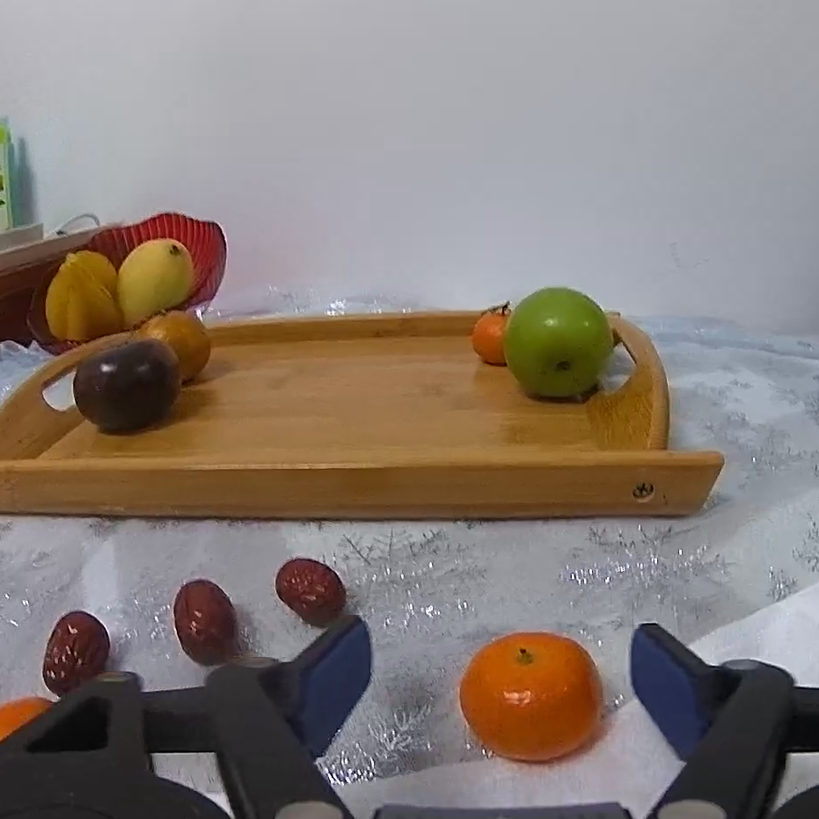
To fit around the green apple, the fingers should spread 56 millimeters.
